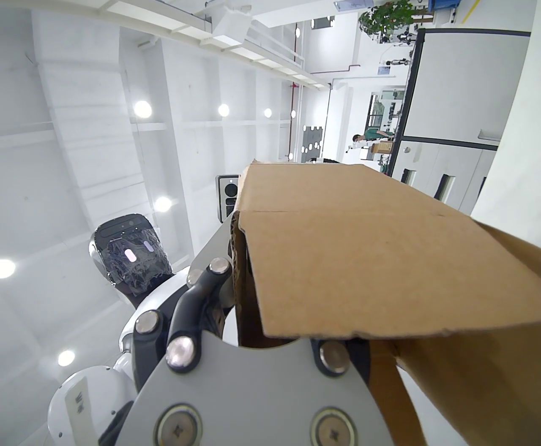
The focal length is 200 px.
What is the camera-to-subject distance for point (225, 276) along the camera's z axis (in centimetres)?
8.6

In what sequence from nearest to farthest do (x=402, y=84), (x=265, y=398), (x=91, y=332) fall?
(x=265, y=398) → (x=91, y=332) → (x=402, y=84)

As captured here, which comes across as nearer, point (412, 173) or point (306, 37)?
point (412, 173)

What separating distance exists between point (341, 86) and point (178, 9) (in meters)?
4.810

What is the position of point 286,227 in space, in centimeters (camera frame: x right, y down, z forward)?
(0.9, 0.5, 8.9)

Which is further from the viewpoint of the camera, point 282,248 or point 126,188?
point 126,188

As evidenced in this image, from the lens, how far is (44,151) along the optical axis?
8.396 feet

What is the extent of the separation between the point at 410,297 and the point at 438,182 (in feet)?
3.294

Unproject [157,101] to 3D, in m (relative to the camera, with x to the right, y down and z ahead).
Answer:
(-2.001, -2.173, 3.713)

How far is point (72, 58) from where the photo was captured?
98.68 inches

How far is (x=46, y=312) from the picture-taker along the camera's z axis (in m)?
2.844

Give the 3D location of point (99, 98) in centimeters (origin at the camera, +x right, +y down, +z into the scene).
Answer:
(-245.6, -176.4, 286.6)

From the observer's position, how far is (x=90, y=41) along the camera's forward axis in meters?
2.625

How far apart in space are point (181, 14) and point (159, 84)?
48.31 inches

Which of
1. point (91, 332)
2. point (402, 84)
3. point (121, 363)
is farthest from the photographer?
point (402, 84)

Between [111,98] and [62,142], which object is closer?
[62,142]

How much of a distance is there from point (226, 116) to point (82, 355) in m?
5.377

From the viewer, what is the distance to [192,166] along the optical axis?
13.748 feet

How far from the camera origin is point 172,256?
4.342 m

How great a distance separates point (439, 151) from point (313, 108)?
6898 millimetres

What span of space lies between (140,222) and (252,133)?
5.143m

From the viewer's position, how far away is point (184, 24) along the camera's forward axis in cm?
335.0

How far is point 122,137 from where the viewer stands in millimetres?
3220
